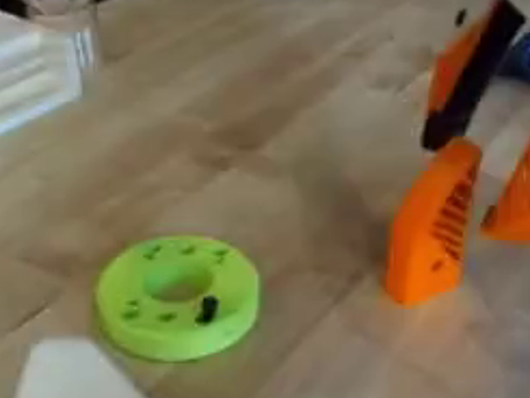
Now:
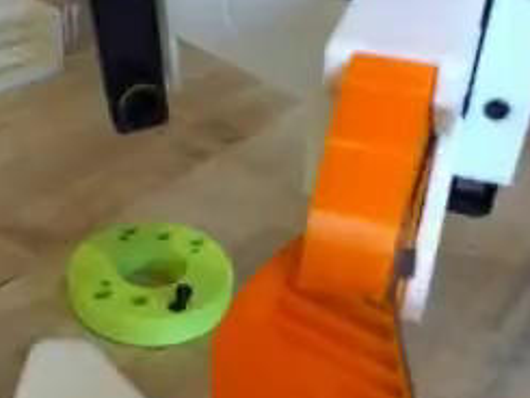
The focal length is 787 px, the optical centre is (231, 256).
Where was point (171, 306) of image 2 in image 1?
[199, 319]
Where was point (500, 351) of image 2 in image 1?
out of view
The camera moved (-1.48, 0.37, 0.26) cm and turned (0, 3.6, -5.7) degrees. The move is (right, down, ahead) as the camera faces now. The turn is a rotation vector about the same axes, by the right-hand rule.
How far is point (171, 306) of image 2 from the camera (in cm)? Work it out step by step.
In image 1: (199, 319)
Lens distortion: small
Corrected for the turn = (199, 319) rotated by (0, -3.6, 5.7) degrees = (143, 313)
Parallax in x = 143 - 171 = -28 px
Pixels from centre = 143 - 231 = -88 px
Depth = (focal length * move right - pixels from centre * move ahead) / parallax = (787 * (-1.48) - (-88) * 0.26) / (-28) = (-1164.76 - (-22.88)) / (-28) = -1141.88 / (-28) = 40.8 cm
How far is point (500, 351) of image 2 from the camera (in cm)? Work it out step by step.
In image 1: out of view, so can't triangulate
Estimated depth ≈ 42.9 cm
